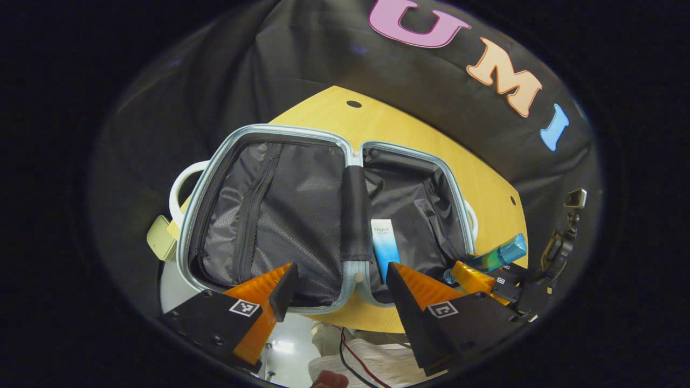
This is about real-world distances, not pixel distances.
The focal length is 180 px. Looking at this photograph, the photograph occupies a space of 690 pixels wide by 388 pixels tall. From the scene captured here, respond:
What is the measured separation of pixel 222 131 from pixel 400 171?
78.7cm

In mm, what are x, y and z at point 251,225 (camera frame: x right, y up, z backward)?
(-123, -41, -200)

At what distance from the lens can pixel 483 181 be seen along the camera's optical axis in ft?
1.639

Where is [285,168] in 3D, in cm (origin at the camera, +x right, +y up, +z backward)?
(-10.0, 5.5, -27.1)

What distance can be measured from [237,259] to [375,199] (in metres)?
0.256

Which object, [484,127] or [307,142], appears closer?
[307,142]

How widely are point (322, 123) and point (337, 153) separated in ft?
0.630

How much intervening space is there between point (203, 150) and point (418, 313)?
88.3cm

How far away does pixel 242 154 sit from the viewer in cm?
26.2

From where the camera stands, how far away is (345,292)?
0.578 feet

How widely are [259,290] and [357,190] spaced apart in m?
0.191

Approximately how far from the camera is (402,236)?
0.296 meters

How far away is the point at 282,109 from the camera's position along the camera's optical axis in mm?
725

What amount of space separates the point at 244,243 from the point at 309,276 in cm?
9.6

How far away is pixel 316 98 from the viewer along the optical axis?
0.500 m

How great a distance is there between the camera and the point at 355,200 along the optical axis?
236mm

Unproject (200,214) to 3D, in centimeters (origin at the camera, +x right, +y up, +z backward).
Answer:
(-19.8, -2.6, -17.4)

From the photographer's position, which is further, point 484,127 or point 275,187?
point 484,127

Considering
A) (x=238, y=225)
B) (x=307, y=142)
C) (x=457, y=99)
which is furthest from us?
(x=457, y=99)

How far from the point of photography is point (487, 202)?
44.1cm

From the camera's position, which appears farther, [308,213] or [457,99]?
[457,99]

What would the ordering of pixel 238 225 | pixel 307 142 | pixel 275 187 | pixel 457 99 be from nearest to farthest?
1. pixel 238 225
2. pixel 275 187
3. pixel 307 142
4. pixel 457 99

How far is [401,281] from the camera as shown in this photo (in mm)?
103
